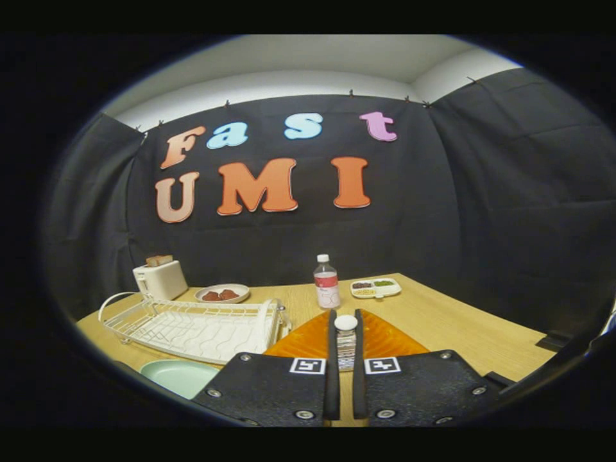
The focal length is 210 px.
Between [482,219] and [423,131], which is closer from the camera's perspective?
[482,219]

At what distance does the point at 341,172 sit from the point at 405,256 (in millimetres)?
498

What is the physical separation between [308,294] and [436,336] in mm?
440

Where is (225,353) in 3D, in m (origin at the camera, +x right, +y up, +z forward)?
(-0.174, -0.270, 0.323)

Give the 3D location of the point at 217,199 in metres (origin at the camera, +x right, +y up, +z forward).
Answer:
(-0.389, 0.155, 0.829)

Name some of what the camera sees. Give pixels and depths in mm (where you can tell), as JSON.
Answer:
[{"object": "orange ribbed basket", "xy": [302, 341]}, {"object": "white-capped bottle", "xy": [346, 344]}, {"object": "pale green plate", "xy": [179, 375]}, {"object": "white toaster", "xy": [160, 278], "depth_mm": 571}, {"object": "white wire dish rack", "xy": [199, 328]}, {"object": "clear bottle", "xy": [326, 283]}]

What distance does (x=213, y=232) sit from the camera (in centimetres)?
83.1

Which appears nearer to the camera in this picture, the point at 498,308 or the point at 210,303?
the point at 210,303

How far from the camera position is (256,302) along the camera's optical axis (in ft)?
2.036

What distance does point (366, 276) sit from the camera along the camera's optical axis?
83.6 cm

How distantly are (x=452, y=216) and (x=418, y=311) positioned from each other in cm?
63.0

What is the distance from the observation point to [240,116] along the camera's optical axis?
0.832m

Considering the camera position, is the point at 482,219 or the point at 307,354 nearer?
the point at 307,354

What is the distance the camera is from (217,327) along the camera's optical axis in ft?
1.439

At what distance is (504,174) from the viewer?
1.760 ft

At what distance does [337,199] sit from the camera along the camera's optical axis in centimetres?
82.9

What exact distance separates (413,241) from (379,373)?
89.2 centimetres

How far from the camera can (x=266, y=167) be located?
0.825 metres
